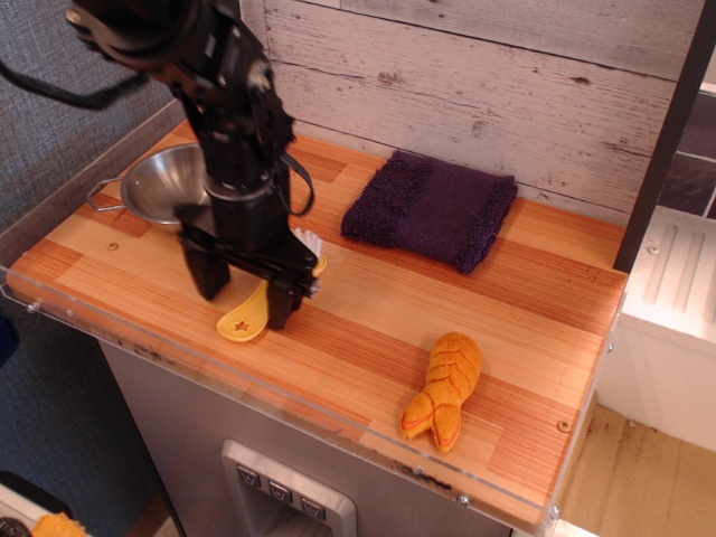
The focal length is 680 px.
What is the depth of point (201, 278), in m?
0.449
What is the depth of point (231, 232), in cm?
40.5
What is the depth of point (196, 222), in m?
0.424
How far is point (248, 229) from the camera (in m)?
0.396
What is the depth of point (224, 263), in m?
0.463
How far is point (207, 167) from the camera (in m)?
0.376
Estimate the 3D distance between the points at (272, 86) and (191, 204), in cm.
12.2
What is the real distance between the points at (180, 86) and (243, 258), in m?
0.122
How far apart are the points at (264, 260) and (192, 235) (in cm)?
5.0
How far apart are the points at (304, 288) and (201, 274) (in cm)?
7.7
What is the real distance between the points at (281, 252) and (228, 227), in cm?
3.4
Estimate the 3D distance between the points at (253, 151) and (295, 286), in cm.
9.4
